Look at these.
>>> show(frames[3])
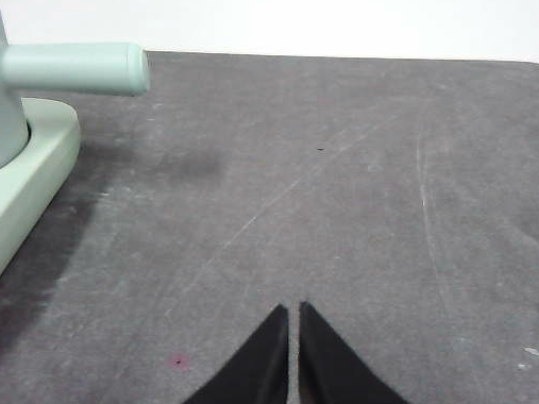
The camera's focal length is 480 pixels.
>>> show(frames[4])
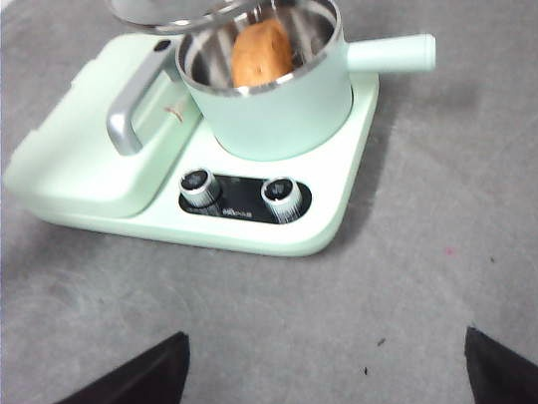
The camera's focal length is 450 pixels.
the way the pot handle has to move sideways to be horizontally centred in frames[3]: right.
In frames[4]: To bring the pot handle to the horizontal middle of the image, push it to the left.
